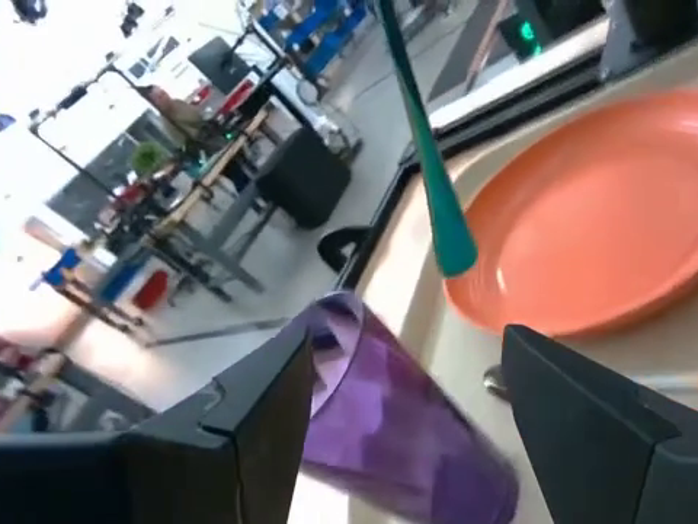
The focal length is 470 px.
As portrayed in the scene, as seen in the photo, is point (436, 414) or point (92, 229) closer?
point (436, 414)

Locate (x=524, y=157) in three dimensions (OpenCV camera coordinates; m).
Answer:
(0.170, -0.101, 0.448)

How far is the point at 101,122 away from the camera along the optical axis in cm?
407.1

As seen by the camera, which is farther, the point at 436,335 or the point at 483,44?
the point at 483,44

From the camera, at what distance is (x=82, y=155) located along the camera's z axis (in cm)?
403.0

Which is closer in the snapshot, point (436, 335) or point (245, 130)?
point (436, 335)

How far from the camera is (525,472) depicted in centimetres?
28.2

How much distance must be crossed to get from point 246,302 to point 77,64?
2515 mm

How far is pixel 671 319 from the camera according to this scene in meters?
0.28

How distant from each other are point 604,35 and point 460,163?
226 millimetres

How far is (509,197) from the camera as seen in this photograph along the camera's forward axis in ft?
1.48

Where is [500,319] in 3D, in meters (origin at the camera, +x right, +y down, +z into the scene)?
(0.124, 0.047, 0.376)

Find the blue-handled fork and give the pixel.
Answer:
(416, 131)

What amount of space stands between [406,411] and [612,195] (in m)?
0.27

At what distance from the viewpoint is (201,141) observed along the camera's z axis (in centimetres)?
387.8

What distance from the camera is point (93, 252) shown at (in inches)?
158.96

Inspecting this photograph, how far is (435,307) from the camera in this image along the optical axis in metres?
0.46

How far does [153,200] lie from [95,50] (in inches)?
61.52
